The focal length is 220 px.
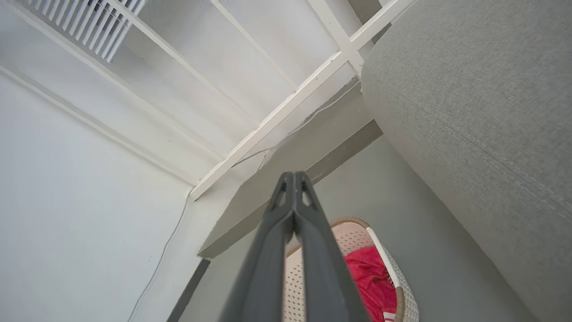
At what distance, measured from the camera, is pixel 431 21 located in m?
0.28

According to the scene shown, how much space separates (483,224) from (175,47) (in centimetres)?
101.5

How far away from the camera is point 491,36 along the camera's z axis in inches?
7.63

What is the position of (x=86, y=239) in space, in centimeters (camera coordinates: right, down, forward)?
(-70.2, 27.6, 74.0)

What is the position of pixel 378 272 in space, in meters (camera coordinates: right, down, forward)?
(0.173, 0.211, 0.409)

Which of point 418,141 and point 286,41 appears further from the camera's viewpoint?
point 286,41

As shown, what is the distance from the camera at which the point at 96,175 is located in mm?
759

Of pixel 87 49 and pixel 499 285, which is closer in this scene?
pixel 499 285

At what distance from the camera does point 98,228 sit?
76.1 cm

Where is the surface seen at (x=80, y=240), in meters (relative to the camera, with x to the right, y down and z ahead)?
(-0.714, 0.279, 0.729)

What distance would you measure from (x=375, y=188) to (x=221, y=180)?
69.7 centimetres

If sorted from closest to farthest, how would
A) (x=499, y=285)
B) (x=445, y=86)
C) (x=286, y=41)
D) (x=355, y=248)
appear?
1. (x=445, y=86)
2. (x=499, y=285)
3. (x=355, y=248)
4. (x=286, y=41)

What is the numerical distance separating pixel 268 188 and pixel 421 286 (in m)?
0.58

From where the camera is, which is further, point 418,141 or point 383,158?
point 383,158

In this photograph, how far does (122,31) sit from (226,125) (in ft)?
1.64

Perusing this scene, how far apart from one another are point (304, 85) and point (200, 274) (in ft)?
3.01

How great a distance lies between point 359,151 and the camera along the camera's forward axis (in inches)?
28.31

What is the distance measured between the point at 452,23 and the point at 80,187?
1.06m

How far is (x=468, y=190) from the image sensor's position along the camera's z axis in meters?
0.19

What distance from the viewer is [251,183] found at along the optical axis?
1004mm

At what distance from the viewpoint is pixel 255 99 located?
98.7cm

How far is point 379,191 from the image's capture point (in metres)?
0.58

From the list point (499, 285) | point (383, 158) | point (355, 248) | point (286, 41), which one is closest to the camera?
point (499, 285)
